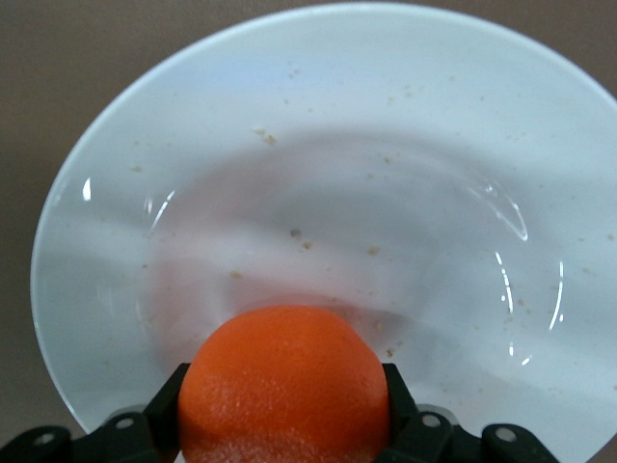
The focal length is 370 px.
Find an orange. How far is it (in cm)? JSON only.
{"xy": [283, 386], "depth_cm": 11.2}
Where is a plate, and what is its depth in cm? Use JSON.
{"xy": [399, 168], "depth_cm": 13.8}
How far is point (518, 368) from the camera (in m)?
0.16
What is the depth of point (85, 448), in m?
0.10
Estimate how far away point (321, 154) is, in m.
0.14
